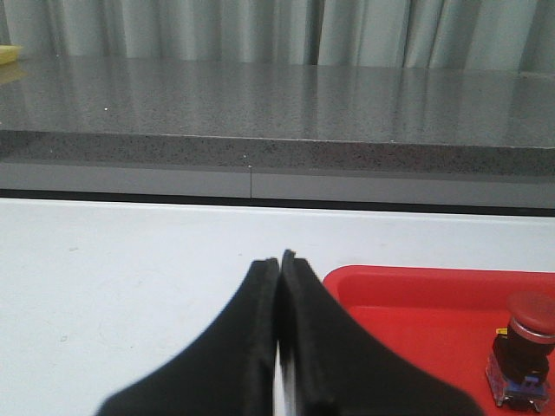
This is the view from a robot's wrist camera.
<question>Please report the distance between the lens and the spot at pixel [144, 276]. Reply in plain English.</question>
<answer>The z-distance from the camera to the spot at pixel [144, 276] is 42.5 cm.</answer>
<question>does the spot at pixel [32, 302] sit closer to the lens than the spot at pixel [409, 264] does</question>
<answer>Yes.</answer>
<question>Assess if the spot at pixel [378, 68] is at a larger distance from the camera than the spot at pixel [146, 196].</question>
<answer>Yes.</answer>
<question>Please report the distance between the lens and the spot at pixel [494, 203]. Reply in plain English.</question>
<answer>The distance from the camera to the spot at pixel [494, 203] comes out to 56.5 cm.</answer>
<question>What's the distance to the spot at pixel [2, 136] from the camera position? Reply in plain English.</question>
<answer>The depth of the spot at pixel [2, 136] is 53.6 cm.</answer>
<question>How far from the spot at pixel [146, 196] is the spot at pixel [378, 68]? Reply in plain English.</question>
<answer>The vector from the spot at pixel [378, 68] to the spot at pixel [146, 196] has a length of 71.5 cm.</answer>
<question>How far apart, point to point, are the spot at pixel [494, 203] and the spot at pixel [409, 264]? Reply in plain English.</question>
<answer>The 3D distance between the spot at pixel [494, 203] and the spot at pixel [409, 264] comes to 19.2 cm.</answer>
